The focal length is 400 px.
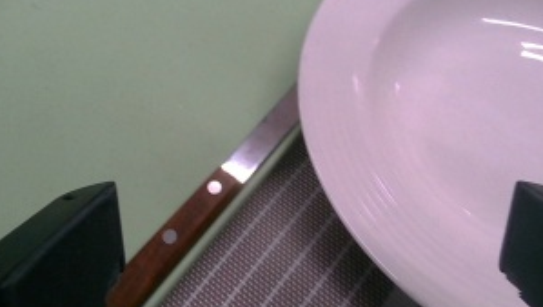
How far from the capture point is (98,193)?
0.081 m

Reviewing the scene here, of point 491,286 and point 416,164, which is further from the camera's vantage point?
point 416,164

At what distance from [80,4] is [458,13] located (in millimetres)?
209

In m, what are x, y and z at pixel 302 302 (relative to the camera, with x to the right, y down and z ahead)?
(0.013, 0.061, 0.159)

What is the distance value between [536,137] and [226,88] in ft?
0.488

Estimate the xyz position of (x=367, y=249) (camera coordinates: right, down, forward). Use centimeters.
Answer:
(3.3, 3.3, 13.4)

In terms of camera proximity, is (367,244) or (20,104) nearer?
(367,244)

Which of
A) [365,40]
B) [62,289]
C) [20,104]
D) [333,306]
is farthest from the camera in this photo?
[20,104]

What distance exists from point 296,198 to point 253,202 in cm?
2.0

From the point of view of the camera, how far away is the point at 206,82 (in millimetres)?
207

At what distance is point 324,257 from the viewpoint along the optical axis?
0.166 meters

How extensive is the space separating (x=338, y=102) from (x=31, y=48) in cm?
17.5

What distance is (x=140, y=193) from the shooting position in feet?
0.599

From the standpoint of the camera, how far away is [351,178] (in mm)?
148

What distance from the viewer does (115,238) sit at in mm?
85

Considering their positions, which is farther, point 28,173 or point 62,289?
point 28,173

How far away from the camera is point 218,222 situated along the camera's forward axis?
0.560 feet

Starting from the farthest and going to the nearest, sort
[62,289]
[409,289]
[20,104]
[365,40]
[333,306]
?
[20,104] → [365,40] → [333,306] → [409,289] → [62,289]

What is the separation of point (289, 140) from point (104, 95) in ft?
0.328

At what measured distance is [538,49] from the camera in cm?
19.7

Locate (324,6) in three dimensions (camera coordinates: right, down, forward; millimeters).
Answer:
(24, -67, 183)

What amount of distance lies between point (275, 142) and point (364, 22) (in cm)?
6.8

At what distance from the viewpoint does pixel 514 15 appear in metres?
0.202
